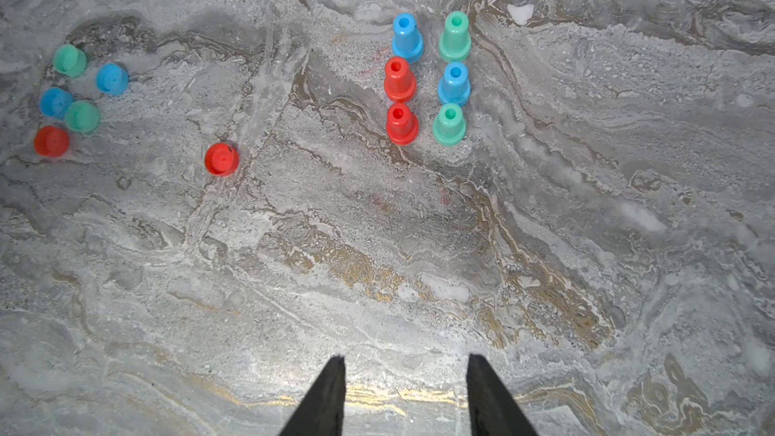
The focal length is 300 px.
- What translation, sideways and vertical only, points the jaws at the blue cap near [408, 39]? No need to be exact. Tell me briefly.
- I'd say 0 in to the left and 3 in up.
- 20 in forward along the gripper axis — would that still leave it short of the blue cap near [408, 39]?
- no
- Forward distance along the gripper's axis, fingertips to the round red plastic cap near [221, 157]? No need to be exact. Tell me briefly.
- 7 in from the fingertips.
